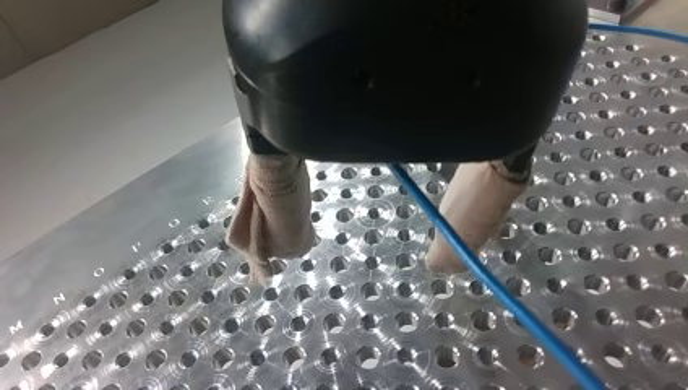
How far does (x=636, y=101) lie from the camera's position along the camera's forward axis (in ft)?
0.821

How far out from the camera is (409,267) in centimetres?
20.6

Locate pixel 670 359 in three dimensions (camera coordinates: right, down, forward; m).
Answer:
(0.106, 0.049, 0.163)

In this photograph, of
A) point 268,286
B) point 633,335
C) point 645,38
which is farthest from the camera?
point 645,38

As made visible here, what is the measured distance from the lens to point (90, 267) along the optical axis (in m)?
0.238

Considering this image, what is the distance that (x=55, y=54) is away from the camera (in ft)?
6.922

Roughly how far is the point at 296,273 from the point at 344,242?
26 millimetres

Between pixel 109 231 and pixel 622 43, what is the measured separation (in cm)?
30.2

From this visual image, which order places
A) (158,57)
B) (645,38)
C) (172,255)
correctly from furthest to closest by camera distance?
(158,57), (645,38), (172,255)

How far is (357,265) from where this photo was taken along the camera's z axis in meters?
0.211

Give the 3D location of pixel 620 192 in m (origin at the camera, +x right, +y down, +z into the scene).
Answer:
(0.117, -0.008, 0.213)

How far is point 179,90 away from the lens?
172.1 cm

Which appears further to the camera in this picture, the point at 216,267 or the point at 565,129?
the point at 565,129

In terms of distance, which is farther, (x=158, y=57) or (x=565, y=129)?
(x=158, y=57)

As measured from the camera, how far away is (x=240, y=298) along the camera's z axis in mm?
211

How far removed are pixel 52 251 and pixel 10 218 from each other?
1.407 metres

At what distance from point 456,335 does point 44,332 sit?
177mm

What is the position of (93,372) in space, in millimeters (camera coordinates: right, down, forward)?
(-103, 65, 199)

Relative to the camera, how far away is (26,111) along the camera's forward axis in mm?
1808

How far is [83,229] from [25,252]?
0.101 feet

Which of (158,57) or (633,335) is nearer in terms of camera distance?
(633,335)

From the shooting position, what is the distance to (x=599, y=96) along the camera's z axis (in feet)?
0.851

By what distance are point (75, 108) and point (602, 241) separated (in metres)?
1.930
